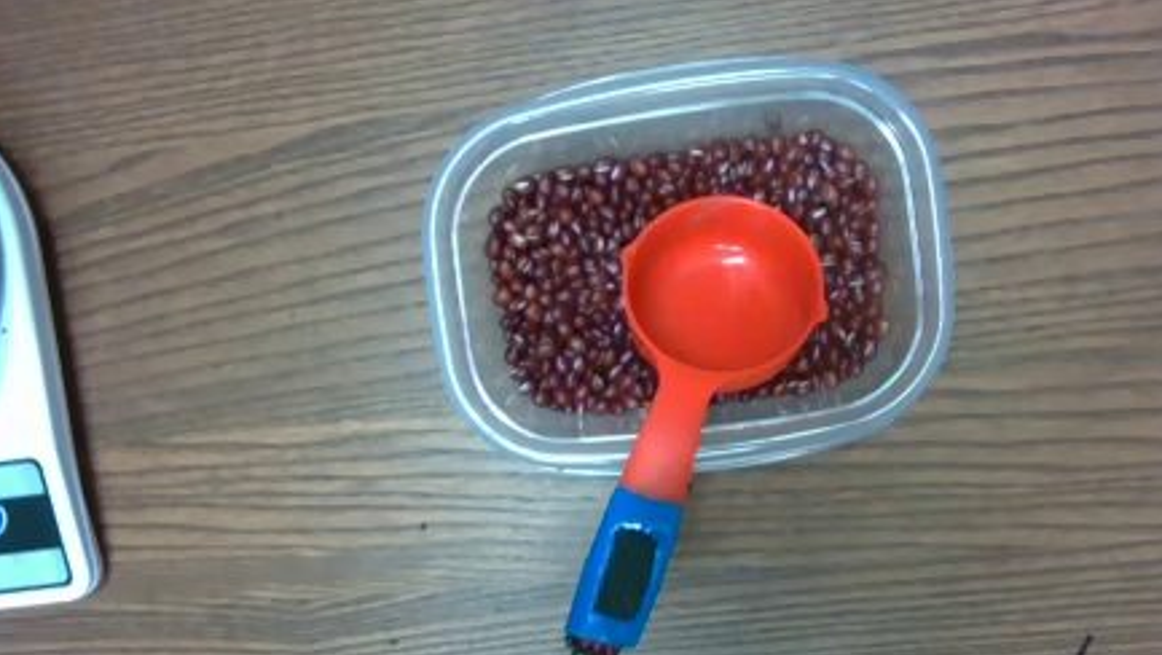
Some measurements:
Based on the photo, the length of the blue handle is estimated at 4 cm.
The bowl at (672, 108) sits 27 cm from the camera.
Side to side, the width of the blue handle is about 2 cm.
